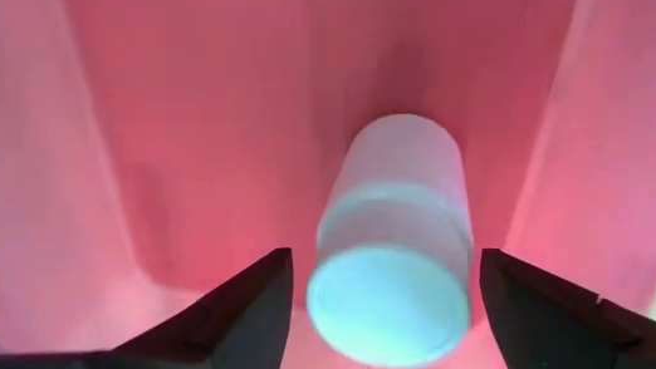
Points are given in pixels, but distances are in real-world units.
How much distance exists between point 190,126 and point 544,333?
0.14 metres

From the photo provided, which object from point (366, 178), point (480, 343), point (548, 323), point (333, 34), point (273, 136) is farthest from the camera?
point (480, 343)

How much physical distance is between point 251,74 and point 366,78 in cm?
3.9

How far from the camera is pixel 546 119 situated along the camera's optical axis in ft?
0.42

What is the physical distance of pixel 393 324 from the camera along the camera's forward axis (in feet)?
0.28

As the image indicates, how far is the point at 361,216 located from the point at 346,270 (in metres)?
0.01

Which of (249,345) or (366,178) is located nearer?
(249,345)

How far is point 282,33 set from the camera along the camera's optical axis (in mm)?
133

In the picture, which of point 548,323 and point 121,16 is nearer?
point 548,323

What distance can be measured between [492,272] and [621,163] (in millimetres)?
74

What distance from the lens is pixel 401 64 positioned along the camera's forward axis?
12.9 centimetres

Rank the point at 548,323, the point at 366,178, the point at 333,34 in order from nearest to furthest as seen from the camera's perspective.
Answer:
the point at 548,323
the point at 366,178
the point at 333,34

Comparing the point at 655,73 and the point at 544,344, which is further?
the point at 655,73

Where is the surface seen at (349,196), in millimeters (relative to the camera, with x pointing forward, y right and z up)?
(94, 5, -3)

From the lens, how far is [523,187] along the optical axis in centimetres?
14.0

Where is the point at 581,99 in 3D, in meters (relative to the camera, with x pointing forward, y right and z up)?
(0.122, 0.079, 0.027)

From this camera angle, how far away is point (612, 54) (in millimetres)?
114

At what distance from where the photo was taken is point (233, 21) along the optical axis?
13.5cm

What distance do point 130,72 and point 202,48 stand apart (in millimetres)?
31

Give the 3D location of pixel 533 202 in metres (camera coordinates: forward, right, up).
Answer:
(0.142, 0.074, -0.007)

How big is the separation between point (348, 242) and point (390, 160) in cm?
3.1

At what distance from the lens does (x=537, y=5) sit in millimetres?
113

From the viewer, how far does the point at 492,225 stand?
0.15m
